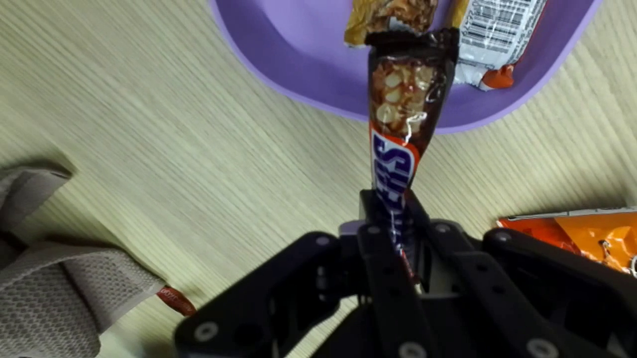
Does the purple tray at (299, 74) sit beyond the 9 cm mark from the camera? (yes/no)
yes
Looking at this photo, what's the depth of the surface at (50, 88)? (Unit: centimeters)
~23.8 cm
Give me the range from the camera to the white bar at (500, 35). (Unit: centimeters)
~17.6 cm
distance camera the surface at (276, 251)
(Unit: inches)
~11.2 in
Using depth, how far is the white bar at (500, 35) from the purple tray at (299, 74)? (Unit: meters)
~0.105 m
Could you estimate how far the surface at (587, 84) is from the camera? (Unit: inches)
~8.4 in
